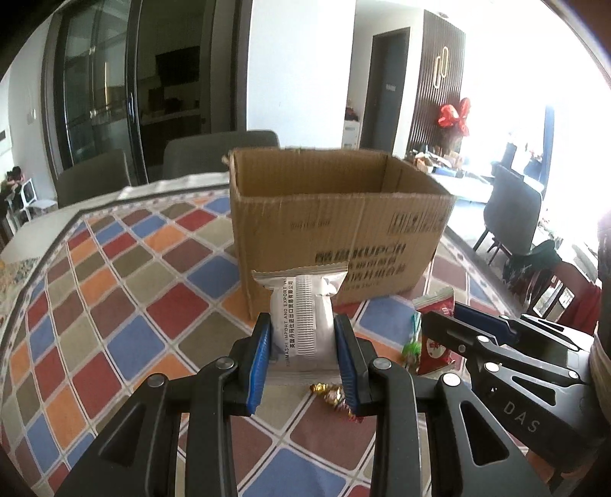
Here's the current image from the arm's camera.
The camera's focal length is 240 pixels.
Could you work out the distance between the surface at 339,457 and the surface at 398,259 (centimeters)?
21.1 centimeters
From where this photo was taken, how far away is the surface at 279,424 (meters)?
0.173 meters
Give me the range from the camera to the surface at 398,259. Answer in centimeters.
24.7 centimeters
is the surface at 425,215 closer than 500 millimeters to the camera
yes
